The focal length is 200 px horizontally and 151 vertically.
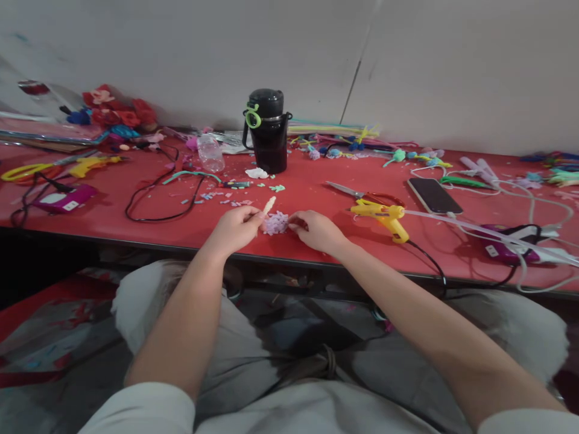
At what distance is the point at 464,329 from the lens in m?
0.223

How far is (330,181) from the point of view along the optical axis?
53.6 cm

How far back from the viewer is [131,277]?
31.3cm

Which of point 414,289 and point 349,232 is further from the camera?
point 349,232

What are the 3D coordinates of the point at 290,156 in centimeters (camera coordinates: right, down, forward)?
(0.3, -25.5, 62.6)

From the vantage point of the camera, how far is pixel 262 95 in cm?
40.3

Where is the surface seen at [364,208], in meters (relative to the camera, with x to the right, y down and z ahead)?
(0.151, -0.023, 0.394)

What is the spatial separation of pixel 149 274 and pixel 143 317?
7.8 centimetres

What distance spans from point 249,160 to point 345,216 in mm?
373

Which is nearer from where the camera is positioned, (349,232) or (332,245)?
(332,245)

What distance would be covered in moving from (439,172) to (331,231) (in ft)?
1.652

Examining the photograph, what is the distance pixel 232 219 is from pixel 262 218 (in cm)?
5.7

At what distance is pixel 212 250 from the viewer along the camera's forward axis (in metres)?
0.266

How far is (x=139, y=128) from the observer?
2.251ft

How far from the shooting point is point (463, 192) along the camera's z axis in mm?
521

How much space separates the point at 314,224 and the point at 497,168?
0.715 meters

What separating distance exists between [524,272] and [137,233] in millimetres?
699

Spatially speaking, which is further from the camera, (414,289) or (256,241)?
(256,241)

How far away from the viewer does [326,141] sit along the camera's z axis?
2.119ft

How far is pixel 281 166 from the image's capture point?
53.8 cm

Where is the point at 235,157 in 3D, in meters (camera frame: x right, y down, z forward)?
(-0.166, -0.242, 0.607)
